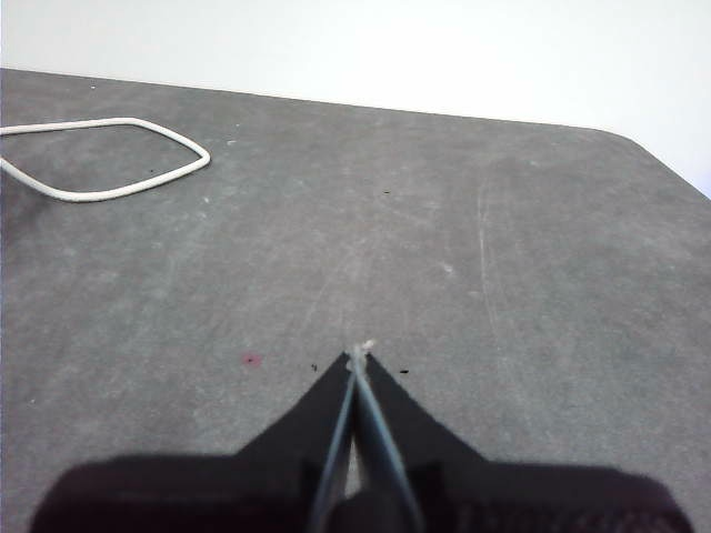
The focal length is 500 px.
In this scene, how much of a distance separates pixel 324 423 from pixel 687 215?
570 mm

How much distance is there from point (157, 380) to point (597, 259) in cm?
35.9

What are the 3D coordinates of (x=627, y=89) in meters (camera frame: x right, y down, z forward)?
(0.380, -0.255, 0.730)

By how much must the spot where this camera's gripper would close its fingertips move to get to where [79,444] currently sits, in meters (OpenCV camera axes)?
(-0.131, 0.057, 0.098)

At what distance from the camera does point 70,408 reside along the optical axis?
0.811 ft

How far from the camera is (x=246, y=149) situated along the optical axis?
1.799ft

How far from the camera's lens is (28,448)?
22.7 centimetres

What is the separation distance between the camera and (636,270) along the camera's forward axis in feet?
1.394

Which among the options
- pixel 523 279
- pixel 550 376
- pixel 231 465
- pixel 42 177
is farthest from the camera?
pixel 42 177

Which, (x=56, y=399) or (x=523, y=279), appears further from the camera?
(x=523, y=279)

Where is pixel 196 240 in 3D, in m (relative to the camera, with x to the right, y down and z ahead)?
(-0.130, -0.019, 0.386)

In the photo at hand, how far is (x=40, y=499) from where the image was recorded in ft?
0.684

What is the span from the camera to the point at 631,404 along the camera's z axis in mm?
295

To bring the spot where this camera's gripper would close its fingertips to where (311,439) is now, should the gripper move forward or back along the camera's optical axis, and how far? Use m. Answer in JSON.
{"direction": "back", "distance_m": 0.049}

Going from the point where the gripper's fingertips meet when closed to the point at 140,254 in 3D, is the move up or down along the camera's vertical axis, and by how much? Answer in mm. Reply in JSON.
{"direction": "up", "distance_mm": 33}

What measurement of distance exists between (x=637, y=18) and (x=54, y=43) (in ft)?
2.589

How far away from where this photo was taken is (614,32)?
27.05 inches

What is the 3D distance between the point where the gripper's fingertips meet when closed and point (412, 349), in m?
0.183

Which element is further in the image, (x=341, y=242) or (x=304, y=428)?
(x=341, y=242)

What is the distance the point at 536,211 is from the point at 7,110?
58.7 centimetres

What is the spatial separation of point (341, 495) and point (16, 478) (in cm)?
18.4

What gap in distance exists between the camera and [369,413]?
0.332 feet

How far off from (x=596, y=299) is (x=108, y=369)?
13.14 inches

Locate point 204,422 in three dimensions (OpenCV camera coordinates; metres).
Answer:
(-0.079, 0.078, 0.250)

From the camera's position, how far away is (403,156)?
1.928 feet

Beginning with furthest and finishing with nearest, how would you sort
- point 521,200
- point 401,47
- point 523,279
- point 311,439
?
point 401,47 > point 521,200 > point 523,279 > point 311,439

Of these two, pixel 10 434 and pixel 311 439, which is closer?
pixel 311 439
